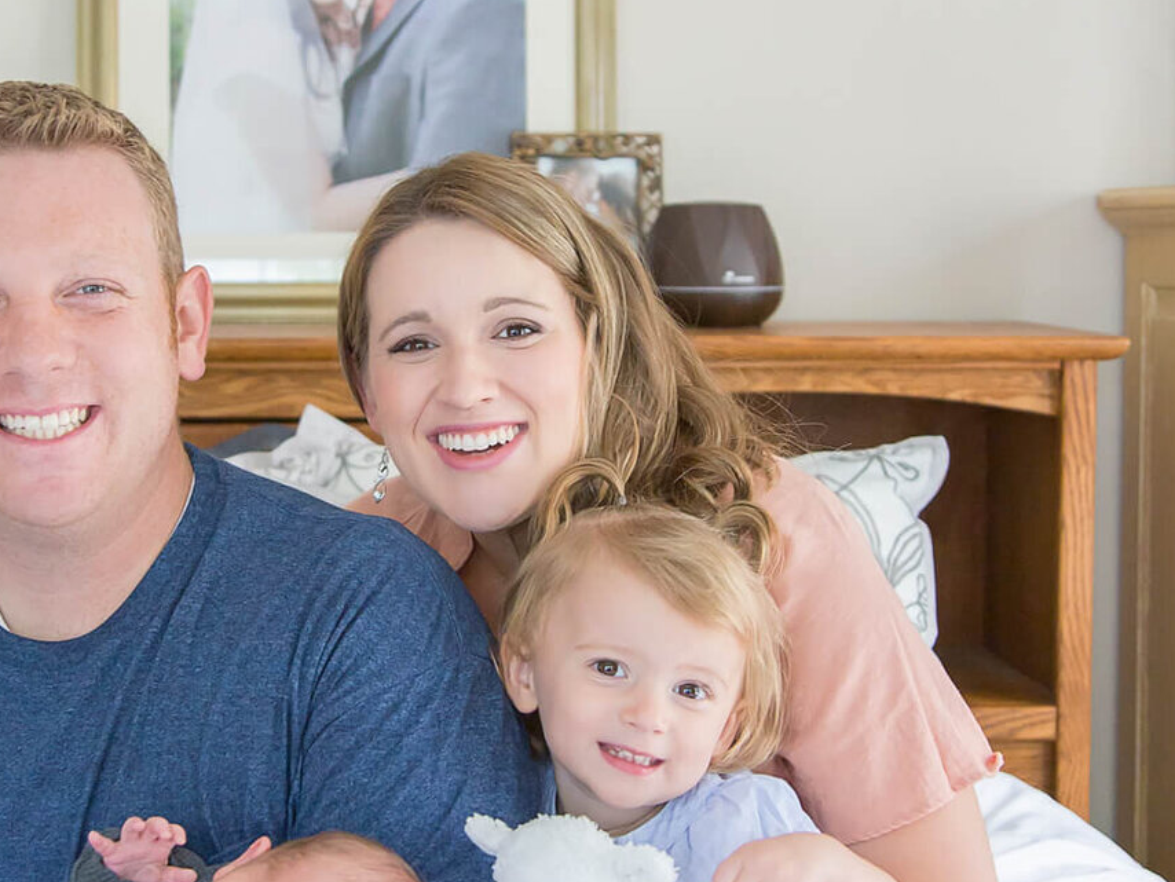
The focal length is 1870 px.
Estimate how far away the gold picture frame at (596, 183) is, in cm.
269.3
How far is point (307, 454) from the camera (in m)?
2.352
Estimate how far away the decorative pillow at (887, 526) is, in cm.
237.5
